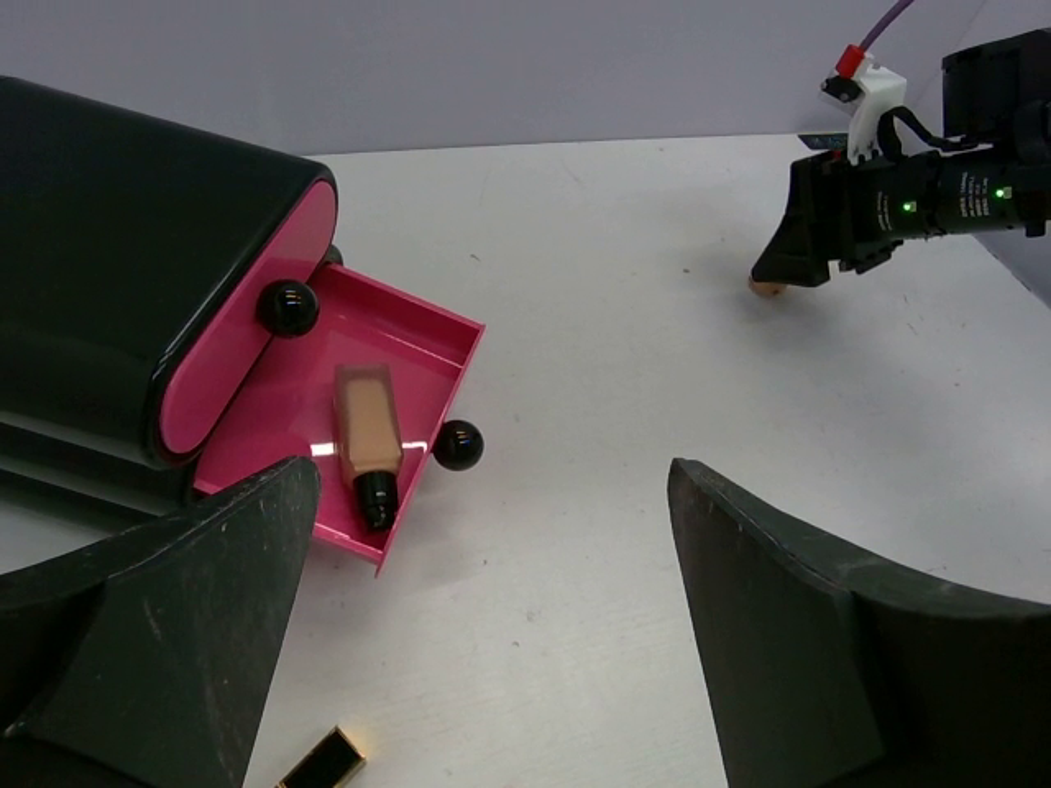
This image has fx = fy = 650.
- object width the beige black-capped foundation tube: 0.034 m
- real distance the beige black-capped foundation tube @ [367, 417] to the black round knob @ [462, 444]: 0.056 m
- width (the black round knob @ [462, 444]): 0.028 m
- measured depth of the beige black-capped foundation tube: 0.361 m
